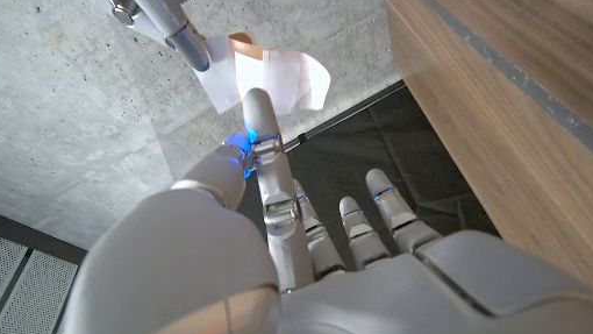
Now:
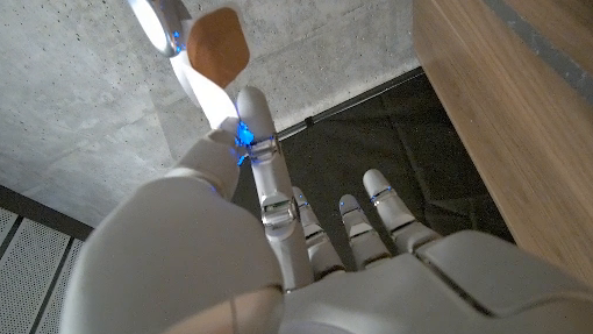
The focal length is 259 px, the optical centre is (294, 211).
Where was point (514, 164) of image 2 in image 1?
[488, 161]
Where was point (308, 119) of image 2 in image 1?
[301, 136]
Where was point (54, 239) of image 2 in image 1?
[62, 269]
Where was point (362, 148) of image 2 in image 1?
[353, 159]
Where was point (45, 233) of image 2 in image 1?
[54, 263]
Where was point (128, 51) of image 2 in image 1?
[130, 87]
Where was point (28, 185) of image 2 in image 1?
[37, 218]
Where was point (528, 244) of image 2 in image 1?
[509, 234]
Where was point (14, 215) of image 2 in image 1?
[24, 248]
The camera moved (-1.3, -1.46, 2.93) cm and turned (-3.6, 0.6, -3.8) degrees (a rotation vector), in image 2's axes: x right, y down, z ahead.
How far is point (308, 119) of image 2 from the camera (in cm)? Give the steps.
Match in image 1: (301, 136)
Lens distortion: small, but non-square pixels can throw off triangulation
Depth: about 79.5 cm
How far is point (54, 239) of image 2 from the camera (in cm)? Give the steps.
Match in image 1: (62, 269)
Lens distortion: small
Without the rotation = (62, 269) rotated by (3.6, -0.6, 3.8) degrees = (57, 237)
Shift in x = 57 - 54 = 3 px, too small to triangulate
Depth: about 110.6 cm
